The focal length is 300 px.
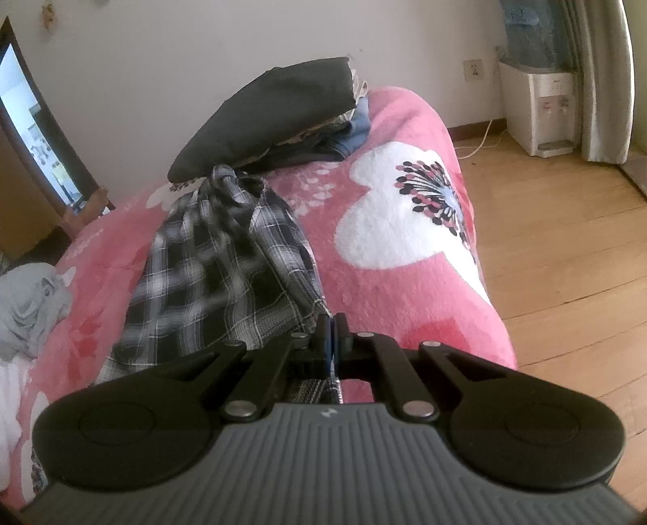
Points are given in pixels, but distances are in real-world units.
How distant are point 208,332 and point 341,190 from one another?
18.7cm

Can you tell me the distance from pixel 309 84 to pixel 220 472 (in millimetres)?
400

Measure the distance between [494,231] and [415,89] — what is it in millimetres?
713

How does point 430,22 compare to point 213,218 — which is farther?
point 430,22

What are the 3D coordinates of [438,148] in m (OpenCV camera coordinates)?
(0.146, -0.140, 0.365)

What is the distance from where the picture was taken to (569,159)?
34.71 inches

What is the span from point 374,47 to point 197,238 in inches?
44.06

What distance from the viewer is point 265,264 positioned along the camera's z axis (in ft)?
0.765

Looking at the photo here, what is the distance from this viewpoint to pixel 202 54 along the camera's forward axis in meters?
1.027

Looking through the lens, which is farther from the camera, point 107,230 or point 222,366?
point 107,230

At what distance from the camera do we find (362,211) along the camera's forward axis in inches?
10.55

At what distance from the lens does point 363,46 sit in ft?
3.267

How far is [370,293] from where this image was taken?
0.203m

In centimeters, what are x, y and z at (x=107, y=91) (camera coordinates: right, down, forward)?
(-118.3, -86.5, 110.8)

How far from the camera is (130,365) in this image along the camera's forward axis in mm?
211

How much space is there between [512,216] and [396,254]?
0.808 m

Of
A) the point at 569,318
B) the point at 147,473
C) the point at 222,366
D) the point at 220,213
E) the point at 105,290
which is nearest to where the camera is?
the point at 147,473

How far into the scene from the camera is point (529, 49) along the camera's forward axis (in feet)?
2.387

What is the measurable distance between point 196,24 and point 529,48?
1.340 m

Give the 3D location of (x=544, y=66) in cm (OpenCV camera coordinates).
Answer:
(80.9, -70.2, 74.2)

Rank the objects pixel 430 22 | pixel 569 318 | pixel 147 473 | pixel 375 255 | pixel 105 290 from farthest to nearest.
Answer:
pixel 430 22 → pixel 569 318 → pixel 105 290 → pixel 375 255 → pixel 147 473

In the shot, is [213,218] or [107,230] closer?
[213,218]

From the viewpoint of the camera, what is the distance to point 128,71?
104.3 cm
